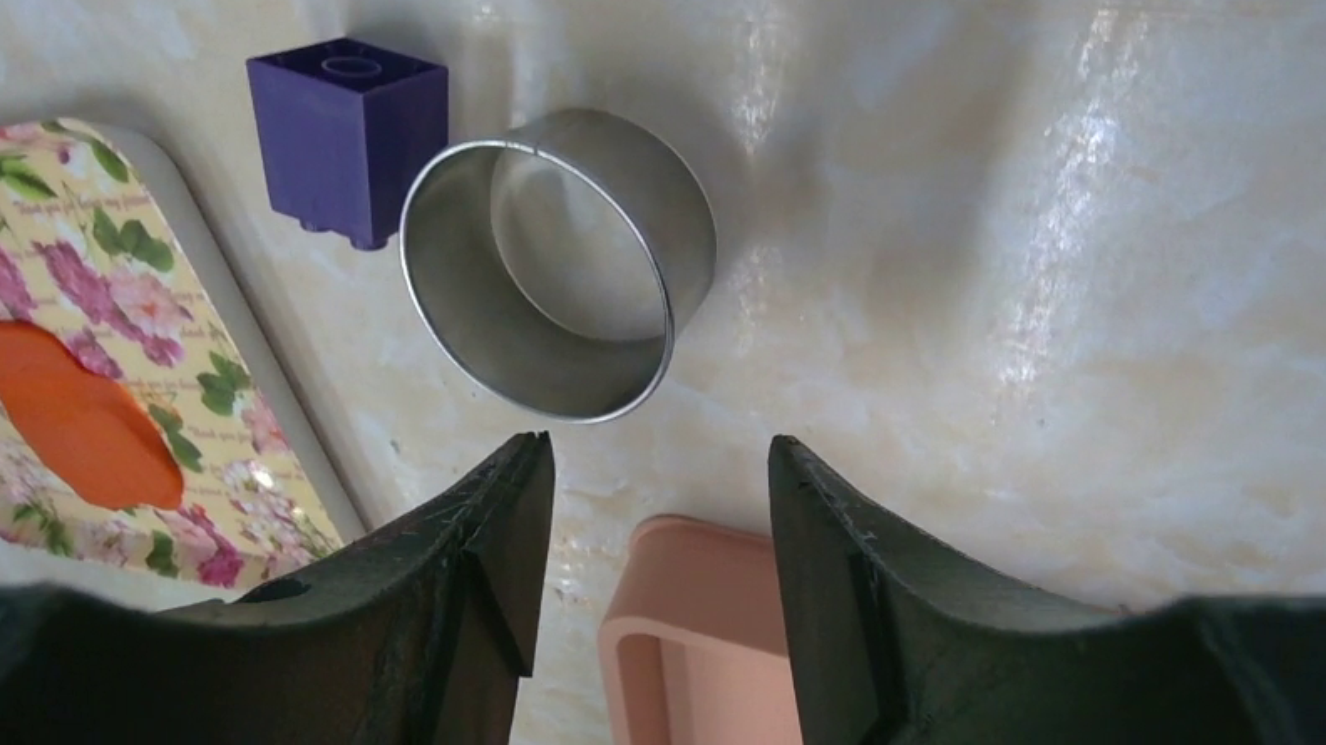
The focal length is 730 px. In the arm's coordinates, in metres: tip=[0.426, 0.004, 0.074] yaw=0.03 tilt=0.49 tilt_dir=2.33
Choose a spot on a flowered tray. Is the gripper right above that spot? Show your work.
Flowered tray: at (77, 263)
Going straight down, the gripper lands at: (730, 331)
Offset right in the image ≈ -0.258 m
Offset up in the image ≈ -0.016 m (measured parallel to the ground, though from here the point appears above the landing spot)
Image right, in the arm's axes = (cos(yaw), sin(yaw)) = (cos(0.03), sin(0.03)) = (1.000, 0.030)
Image up, in the arm's axes = (-sin(yaw), cos(yaw)) = (-0.030, 1.000)
Move = offset right * image right + offset up * image up = -0.258 * (1.000, 0.030) + (-0.016) * (-0.030, 1.000) = (-0.258, -0.024) m
Target = tip + move = (0.426, 0.004) + (-0.258, -0.024) = (0.168, -0.020) m
Distance to move = sqrt((-0.258)^2 + (-0.024)^2) = 0.259 m
Lined up (within 0.02 m)? 0.259 >= 0.02, so no
